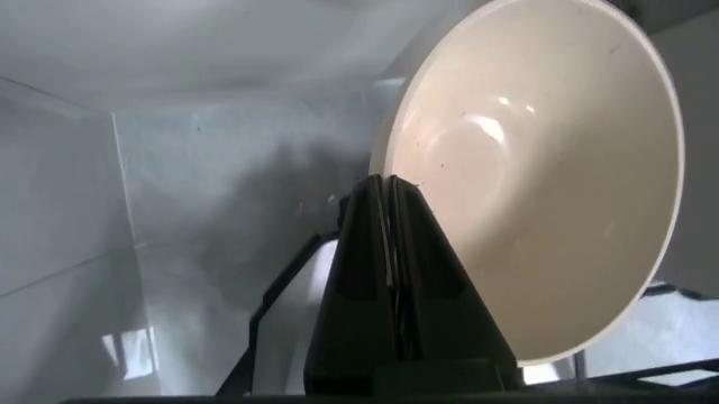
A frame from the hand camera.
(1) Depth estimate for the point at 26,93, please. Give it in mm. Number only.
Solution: 387
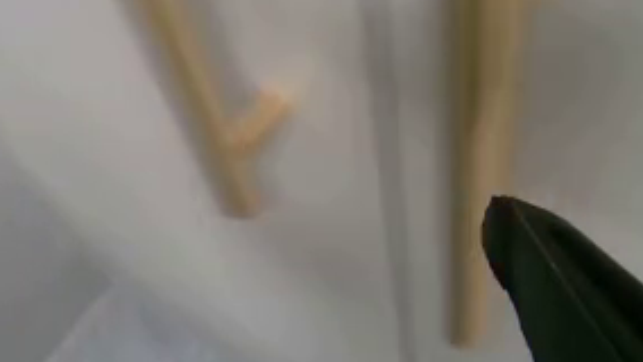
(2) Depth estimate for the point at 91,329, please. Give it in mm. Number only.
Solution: 853
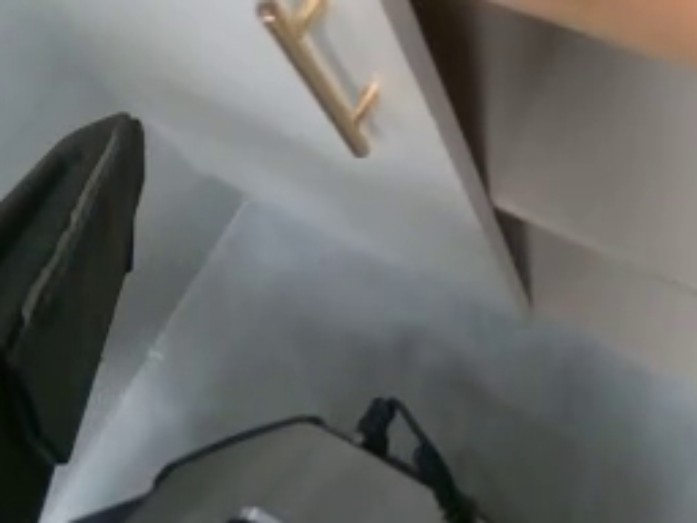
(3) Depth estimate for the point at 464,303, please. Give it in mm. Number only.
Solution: 1052
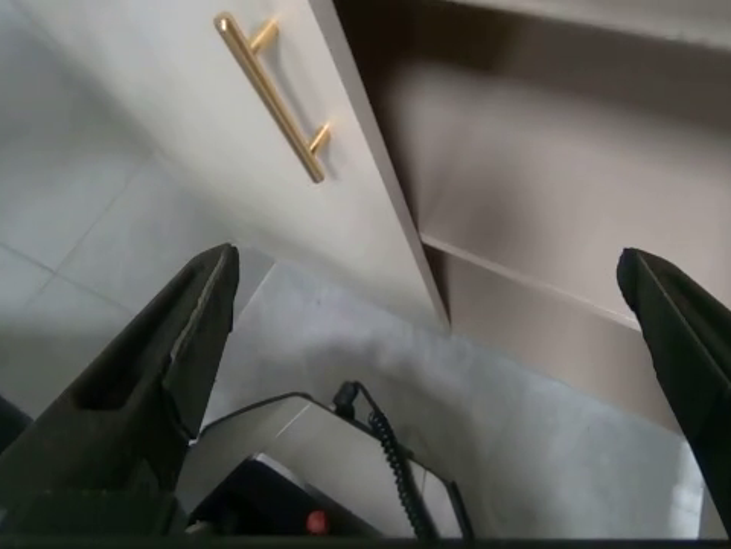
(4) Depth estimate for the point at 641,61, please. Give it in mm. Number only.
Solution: 535
